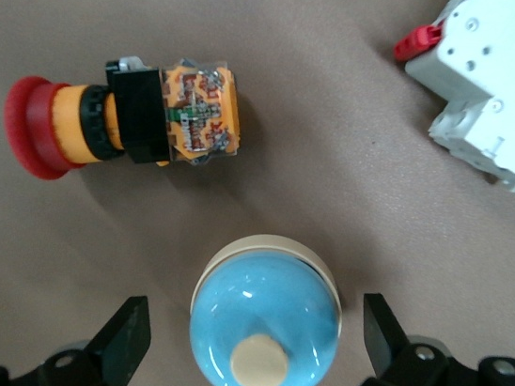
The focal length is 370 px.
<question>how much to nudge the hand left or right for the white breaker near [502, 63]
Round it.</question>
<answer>To line the gripper up with the white breaker near [502, 63], it needs to move 0.08 metres to the right.</answer>
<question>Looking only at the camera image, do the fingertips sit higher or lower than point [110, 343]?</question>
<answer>In the camera image, the fingertips appear higher than point [110, 343].</answer>
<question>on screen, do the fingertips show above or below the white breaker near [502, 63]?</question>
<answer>In the camera image, the fingertips are below the white breaker near [502, 63].</answer>
